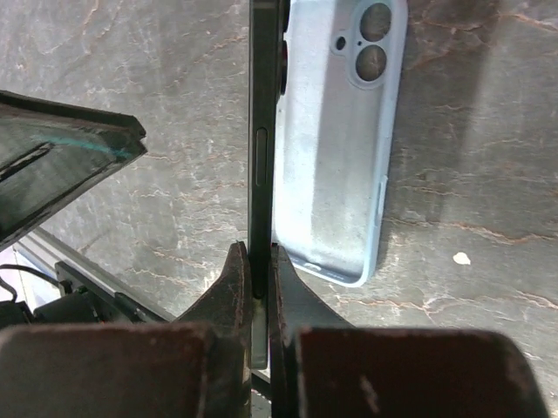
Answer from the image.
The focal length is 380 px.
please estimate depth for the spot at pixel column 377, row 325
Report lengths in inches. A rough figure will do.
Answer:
9 in
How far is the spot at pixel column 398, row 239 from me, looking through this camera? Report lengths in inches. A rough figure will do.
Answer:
8 in
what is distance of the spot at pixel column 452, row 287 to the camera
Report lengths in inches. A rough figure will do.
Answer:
7 in
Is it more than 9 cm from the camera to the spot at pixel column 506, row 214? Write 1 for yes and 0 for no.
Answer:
1
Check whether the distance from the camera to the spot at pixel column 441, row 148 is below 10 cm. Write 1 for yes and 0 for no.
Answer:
0
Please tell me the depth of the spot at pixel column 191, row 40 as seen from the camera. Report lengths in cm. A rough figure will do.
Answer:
25 cm
